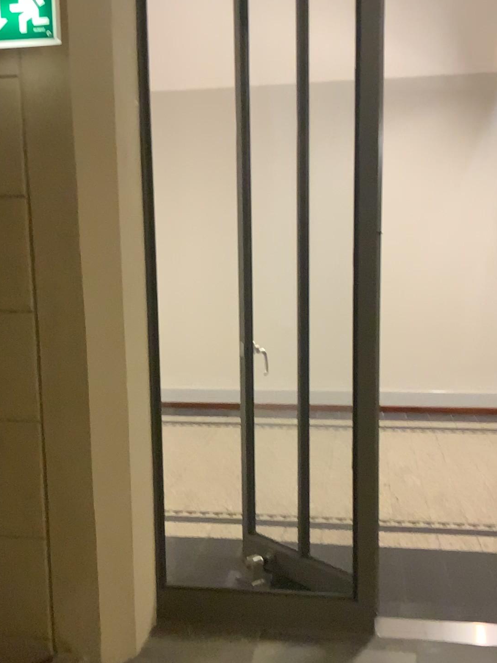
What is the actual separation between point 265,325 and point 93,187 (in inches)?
48.7

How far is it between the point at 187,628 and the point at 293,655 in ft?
1.48

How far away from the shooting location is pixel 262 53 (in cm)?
380

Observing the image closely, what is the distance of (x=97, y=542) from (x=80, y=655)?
1.40 ft

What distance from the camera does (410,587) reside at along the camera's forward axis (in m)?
3.21

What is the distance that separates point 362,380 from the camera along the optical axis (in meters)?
2.76

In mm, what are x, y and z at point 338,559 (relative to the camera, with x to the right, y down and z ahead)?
(417, 1059, 3375)

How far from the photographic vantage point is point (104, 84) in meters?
2.51

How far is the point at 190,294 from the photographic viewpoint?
9.54 feet

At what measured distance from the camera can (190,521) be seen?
4011mm

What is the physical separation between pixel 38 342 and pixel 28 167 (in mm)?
595

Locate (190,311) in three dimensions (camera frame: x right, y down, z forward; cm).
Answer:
(-23, -8, 292)

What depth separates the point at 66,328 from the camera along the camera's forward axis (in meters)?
2.51

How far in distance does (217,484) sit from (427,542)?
1.23m

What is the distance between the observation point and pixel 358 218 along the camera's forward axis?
8.64 feet

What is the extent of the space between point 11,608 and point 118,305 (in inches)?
46.8

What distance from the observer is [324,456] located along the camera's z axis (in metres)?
4.13

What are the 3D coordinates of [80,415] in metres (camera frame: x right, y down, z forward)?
(-0.59, 0.29, 2.55)
